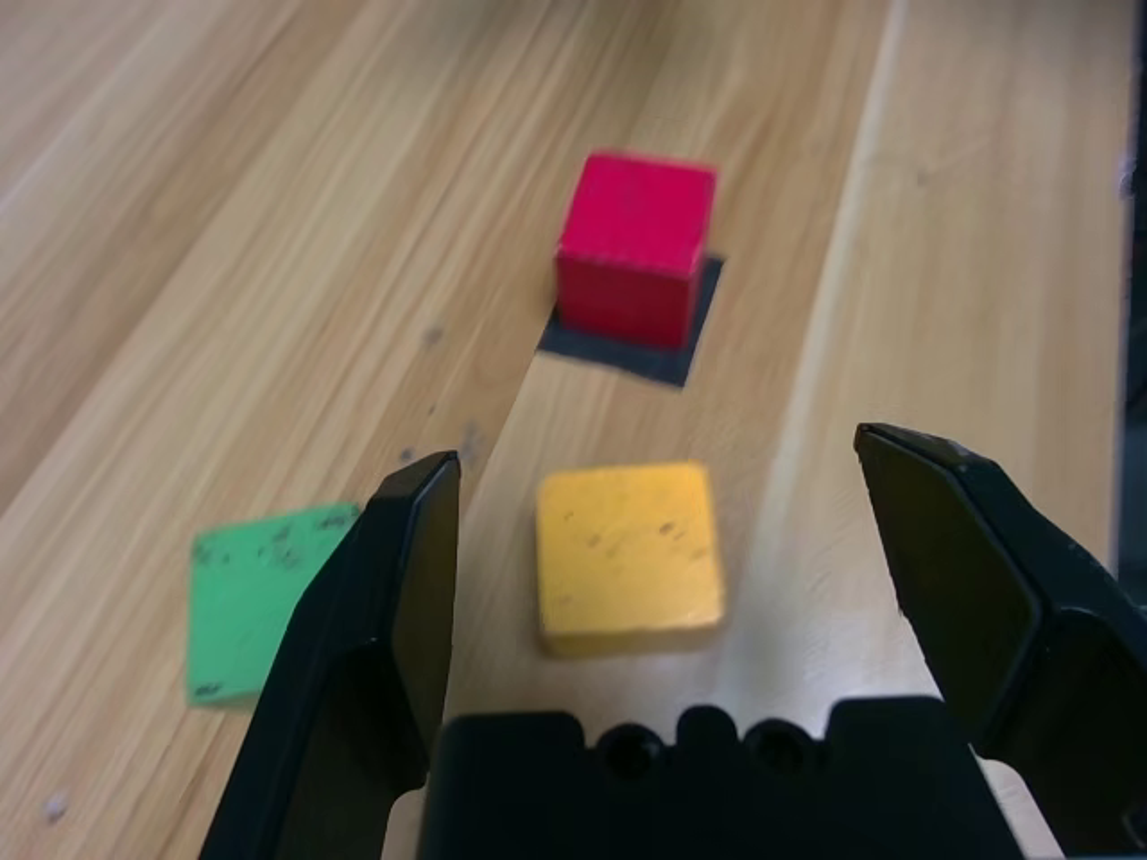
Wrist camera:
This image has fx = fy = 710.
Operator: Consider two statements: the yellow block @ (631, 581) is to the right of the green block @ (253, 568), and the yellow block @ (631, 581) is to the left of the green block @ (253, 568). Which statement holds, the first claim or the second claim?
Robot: The first claim
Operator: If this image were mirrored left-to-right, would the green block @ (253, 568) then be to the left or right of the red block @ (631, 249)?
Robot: Right
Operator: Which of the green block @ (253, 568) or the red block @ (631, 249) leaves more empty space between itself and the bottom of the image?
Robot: The red block
